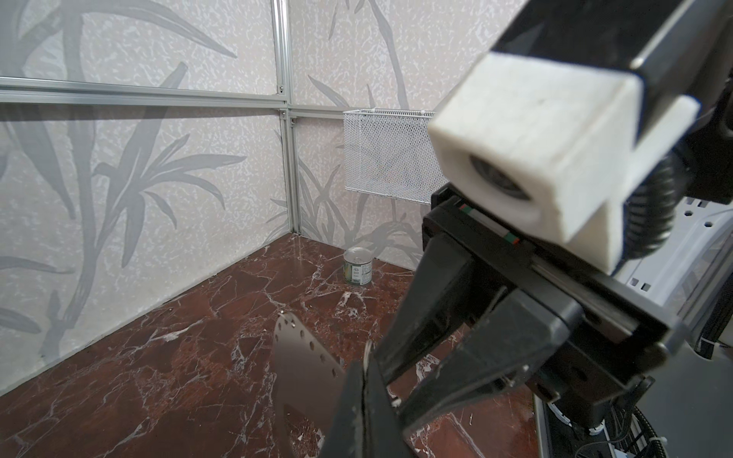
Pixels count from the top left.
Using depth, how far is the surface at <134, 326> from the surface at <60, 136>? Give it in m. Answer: 0.328 metres
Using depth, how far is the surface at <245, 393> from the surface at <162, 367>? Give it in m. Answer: 0.156 metres
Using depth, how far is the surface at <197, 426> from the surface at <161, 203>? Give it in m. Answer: 0.422 metres
